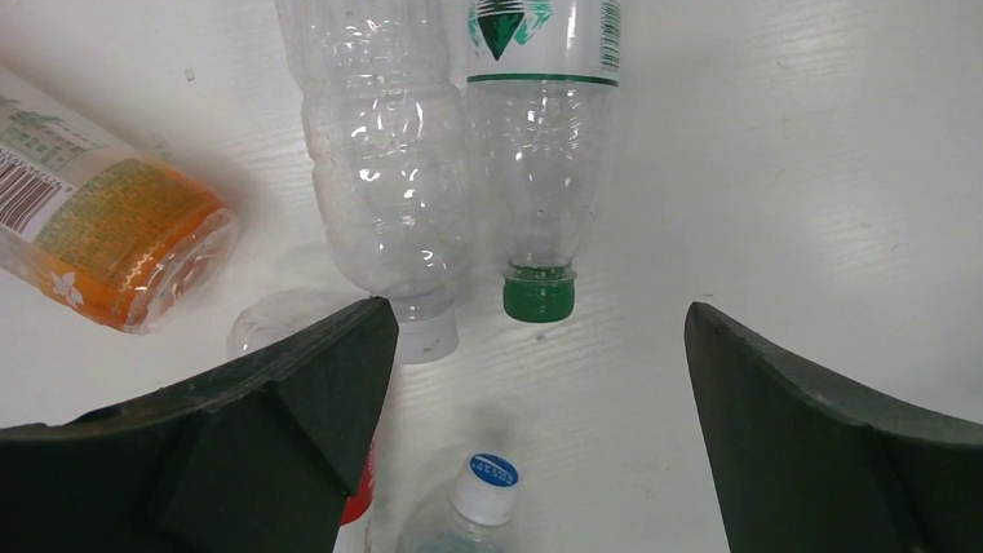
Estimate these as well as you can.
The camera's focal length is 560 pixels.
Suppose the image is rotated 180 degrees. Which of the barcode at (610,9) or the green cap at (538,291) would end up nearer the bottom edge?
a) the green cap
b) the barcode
b)

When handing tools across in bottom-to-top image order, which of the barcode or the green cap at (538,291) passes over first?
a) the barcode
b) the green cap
b)

